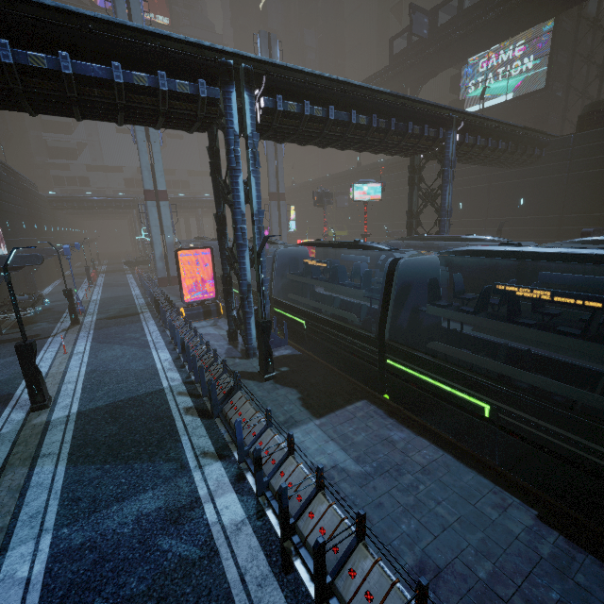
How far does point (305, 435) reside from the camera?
8.84 m

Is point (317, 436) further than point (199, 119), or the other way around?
point (199, 119)

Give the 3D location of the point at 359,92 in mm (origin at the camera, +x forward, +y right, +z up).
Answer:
(14719, 2783, 10188)

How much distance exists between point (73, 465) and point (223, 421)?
3.94 meters

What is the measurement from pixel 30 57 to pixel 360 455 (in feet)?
47.5

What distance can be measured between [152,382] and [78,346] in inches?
300

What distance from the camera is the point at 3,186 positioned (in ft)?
89.8

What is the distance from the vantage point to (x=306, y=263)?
44.5 feet

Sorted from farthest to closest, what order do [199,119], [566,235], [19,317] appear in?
[566,235] → [199,119] → [19,317]

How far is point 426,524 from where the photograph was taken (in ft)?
20.0

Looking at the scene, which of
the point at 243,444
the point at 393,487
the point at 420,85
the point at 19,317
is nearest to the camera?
the point at 393,487

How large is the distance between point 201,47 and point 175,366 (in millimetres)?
12405

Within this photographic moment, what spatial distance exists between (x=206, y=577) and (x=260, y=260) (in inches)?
336

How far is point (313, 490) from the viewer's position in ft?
20.0

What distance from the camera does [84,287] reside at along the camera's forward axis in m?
35.7

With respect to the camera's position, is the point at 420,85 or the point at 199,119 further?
the point at 420,85

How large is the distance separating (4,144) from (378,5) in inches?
3307

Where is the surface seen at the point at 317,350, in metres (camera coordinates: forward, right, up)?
(13.85, 0.71, -2.23)

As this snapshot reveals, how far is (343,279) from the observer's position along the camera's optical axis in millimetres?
12375

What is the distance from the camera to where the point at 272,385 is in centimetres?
1171

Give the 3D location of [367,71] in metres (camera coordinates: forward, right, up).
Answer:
(57.91, 12.58, 44.24)

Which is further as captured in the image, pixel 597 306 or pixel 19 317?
pixel 19 317

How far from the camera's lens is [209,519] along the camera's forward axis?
6395mm
